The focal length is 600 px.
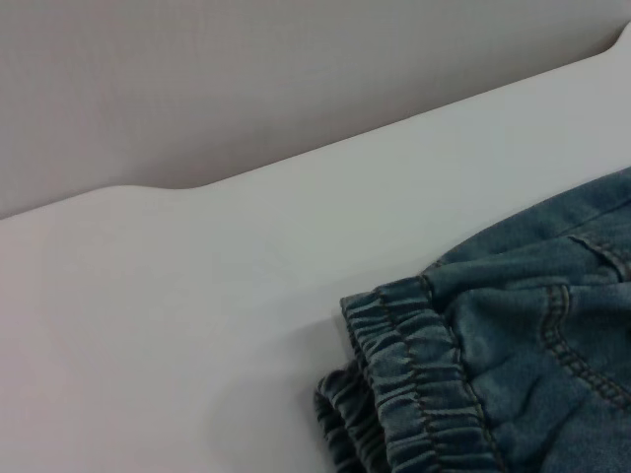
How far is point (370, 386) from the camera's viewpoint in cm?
26.6

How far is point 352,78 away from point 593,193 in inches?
6.28

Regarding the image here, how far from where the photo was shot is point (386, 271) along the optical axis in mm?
324

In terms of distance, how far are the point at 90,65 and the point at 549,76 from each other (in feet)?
1.00

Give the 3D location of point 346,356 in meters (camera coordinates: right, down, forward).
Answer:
(0.018, 0.057, 0.293)

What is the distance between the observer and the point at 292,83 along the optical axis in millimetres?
367

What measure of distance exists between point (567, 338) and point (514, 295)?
0.105 ft

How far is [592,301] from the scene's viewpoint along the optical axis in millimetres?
278

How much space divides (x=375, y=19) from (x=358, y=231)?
126mm

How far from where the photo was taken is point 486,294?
0.28 m

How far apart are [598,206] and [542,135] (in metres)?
0.07

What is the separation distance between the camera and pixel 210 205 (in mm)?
360

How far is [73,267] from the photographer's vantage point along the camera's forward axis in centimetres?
33.4

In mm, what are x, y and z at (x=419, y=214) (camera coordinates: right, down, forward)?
(64, -15, 349)

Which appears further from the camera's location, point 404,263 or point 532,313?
point 404,263

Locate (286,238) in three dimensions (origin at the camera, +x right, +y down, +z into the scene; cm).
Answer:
(-1.3, 0.0, 34.1)

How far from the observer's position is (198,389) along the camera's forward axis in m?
0.29

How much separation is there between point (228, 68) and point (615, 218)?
0.766 ft

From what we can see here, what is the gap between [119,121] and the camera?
33.9 cm

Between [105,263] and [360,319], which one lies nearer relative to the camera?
[360,319]
